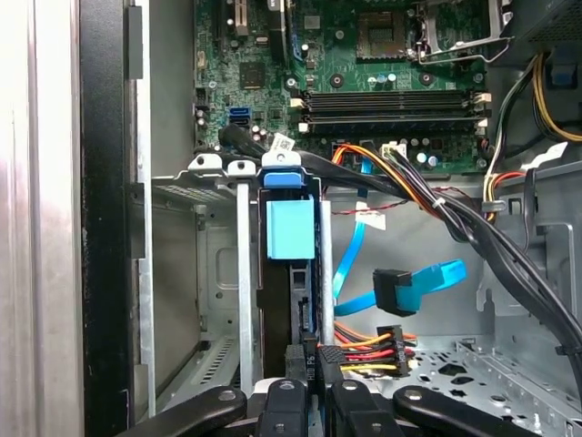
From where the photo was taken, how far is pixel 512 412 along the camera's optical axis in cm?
20.0

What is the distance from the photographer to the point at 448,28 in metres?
0.299

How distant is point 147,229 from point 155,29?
0.135 m

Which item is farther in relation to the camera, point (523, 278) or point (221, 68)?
point (221, 68)

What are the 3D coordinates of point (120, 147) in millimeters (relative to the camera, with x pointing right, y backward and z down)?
(-68, -145, -30)

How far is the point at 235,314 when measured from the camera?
1.029 feet

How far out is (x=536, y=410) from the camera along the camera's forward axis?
0.196m

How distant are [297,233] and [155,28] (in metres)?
0.156

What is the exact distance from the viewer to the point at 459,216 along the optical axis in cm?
24.3

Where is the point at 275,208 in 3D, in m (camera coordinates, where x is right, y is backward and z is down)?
(-0.006, -0.160, -0.006)

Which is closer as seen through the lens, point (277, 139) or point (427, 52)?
point (277, 139)

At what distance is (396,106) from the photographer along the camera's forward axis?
294mm

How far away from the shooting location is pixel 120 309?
145mm

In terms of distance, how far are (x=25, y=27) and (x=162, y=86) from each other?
0.714 feet

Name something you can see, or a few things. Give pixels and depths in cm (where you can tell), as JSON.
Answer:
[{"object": "loose blue data cable", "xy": [411, 289]}, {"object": "disk", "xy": [289, 228], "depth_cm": 16.0}, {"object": "grey drive cage", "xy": [205, 274], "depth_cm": 31.5}]

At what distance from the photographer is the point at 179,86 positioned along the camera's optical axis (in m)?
0.261

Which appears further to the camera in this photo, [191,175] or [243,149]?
[243,149]

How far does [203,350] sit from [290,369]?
19.1 cm
